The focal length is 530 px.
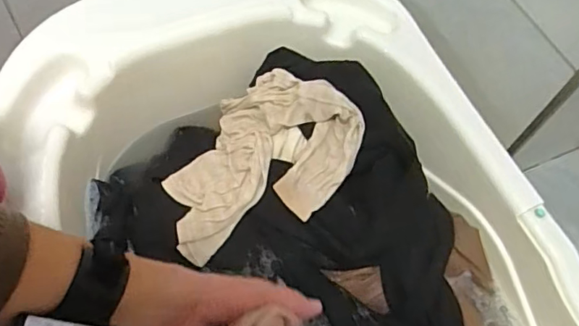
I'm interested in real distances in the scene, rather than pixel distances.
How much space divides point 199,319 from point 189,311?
0.010 meters

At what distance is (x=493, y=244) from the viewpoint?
627mm

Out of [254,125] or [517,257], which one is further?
[517,257]

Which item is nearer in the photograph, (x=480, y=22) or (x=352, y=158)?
(x=352, y=158)

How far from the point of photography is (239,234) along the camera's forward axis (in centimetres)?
60.5

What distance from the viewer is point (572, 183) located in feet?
2.782

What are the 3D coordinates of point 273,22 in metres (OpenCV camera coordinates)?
(-0.020, -0.173, 0.654)

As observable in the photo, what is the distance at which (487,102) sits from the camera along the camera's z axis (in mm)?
753

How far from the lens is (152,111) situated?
63.9 cm

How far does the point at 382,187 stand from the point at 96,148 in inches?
13.21

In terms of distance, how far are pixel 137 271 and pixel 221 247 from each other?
20.7 centimetres

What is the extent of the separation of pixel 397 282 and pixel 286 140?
20.6cm

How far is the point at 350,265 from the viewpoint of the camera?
60.9 cm

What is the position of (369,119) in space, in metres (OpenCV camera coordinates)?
(0.093, -0.050, 0.624)

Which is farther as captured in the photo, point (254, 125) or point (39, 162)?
point (254, 125)

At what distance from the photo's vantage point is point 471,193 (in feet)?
2.231

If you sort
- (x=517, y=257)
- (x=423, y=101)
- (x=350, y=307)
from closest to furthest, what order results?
(x=350, y=307) → (x=423, y=101) → (x=517, y=257)

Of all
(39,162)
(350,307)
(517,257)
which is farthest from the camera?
(517,257)

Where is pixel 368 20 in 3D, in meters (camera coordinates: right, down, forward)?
(0.099, -0.180, 0.678)

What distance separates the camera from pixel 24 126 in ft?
1.828

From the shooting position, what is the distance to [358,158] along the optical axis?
61.3cm

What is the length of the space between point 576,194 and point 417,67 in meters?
0.378

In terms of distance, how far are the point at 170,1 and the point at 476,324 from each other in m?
0.524
